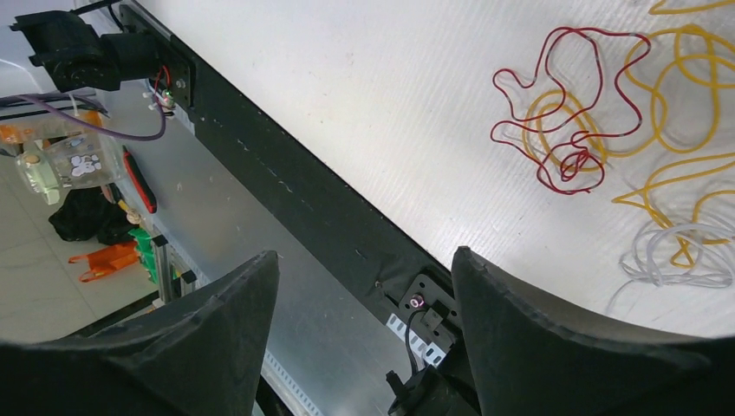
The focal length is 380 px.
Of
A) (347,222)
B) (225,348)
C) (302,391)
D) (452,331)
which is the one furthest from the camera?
(302,391)

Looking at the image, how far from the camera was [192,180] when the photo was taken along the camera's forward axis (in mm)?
647

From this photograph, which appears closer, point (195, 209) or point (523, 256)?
point (523, 256)

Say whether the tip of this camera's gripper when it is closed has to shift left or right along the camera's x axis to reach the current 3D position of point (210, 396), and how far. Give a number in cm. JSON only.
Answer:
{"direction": "left", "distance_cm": 3.5}

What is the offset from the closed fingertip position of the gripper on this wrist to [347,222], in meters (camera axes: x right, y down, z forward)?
(-0.022, -0.006, 0.268)

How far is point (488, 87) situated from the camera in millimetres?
262

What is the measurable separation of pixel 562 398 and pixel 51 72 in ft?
1.975

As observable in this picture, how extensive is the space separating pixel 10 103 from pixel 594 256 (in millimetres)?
661

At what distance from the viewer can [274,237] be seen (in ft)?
1.758

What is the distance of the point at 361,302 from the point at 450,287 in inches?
5.33

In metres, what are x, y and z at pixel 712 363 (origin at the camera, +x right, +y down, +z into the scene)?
(0.038, 0.017, 0.041)

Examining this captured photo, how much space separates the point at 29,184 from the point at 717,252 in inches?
40.90

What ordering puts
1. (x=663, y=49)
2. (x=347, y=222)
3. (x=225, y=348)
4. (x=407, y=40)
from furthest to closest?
(x=347, y=222) → (x=407, y=40) → (x=663, y=49) → (x=225, y=348)

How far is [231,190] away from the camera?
0.567m

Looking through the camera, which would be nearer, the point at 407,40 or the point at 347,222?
the point at 407,40

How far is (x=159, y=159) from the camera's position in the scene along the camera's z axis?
28.09 inches

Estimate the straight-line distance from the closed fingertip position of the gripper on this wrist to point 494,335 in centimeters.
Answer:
6.2

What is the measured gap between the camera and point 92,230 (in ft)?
8.453

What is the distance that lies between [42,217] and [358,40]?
3.199m

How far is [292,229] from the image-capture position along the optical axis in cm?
49.6

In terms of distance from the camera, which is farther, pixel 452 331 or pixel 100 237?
pixel 100 237

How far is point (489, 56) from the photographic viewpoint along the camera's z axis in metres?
0.254

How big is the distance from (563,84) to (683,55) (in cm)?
5.7

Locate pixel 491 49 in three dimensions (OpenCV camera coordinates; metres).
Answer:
(0.083, -0.109, 0.252)

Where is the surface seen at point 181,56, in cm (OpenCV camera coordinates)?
(-25.6, -21.2, 50.8)

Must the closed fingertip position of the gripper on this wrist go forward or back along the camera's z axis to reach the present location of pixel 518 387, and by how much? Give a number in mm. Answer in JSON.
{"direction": "back", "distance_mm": 64}

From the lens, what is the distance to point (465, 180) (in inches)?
11.87
